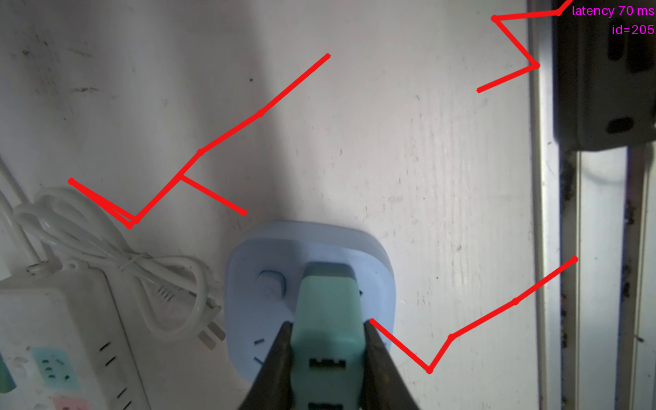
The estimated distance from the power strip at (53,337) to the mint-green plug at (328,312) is 21 cm.
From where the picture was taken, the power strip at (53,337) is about 16 cm away.
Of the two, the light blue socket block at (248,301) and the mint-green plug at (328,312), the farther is the light blue socket block.
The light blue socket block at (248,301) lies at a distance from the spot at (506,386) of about 18 cm.
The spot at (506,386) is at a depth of 15 cm.
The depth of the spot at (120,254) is 17 cm.
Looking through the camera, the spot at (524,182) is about 12 cm away.
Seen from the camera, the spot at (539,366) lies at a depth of 15 cm.
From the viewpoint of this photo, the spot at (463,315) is 15 cm away.
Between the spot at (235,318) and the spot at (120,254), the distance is 11 cm.
